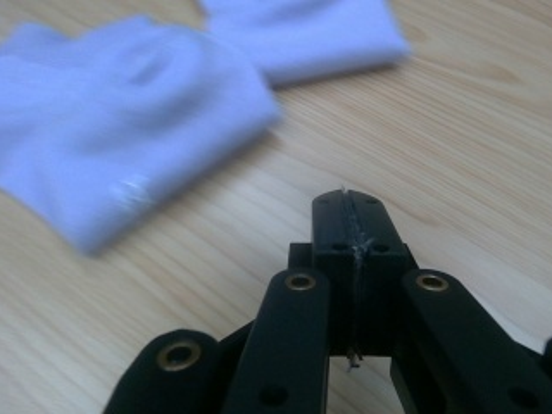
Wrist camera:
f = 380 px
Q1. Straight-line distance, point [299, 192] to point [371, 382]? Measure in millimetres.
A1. 70 millimetres

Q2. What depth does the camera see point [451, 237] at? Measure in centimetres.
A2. Its depth is about 13.5 centimetres.

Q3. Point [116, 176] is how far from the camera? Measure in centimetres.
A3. Maybe 14.2 centimetres.

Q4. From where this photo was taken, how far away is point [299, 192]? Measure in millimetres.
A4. About 144 millimetres from the camera.

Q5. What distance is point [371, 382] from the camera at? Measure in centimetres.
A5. Approximately 11.2 centimetres.

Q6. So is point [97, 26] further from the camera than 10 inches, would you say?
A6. No

